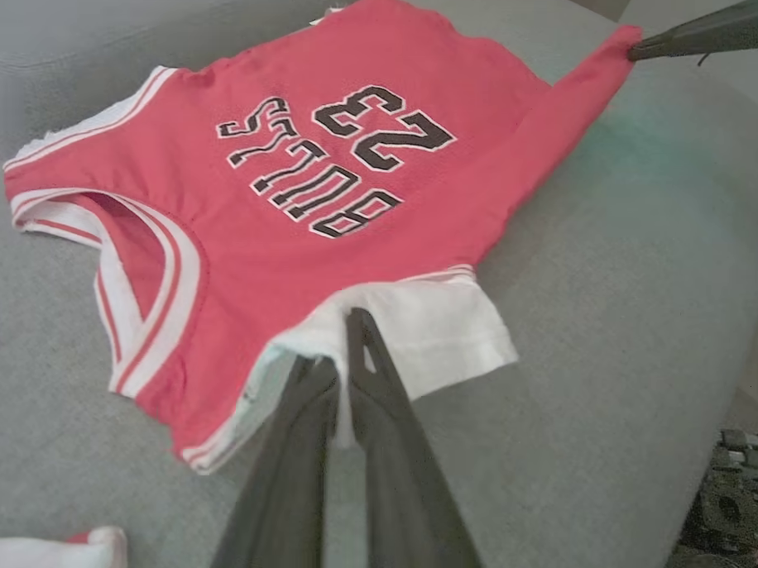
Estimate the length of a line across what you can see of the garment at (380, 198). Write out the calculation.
Physical size ~ 34.8 cm
Edge pixels: (99, 300), (591, 123)
Apparent size = sqrt((591 - 99)**2 + (300 - 123)**2) = 523 px
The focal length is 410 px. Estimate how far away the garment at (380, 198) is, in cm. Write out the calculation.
Depth = focal length * physical size / apparent size = 410 * 34.8 / 523 = 27.3 cm
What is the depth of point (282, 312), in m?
0.230
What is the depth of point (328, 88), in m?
0.345
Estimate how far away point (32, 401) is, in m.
0.203
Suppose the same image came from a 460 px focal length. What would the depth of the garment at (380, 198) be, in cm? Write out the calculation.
Depth = focal length * physical size / apparent size = 460 * 34.8 / 523 = 30.6 cm
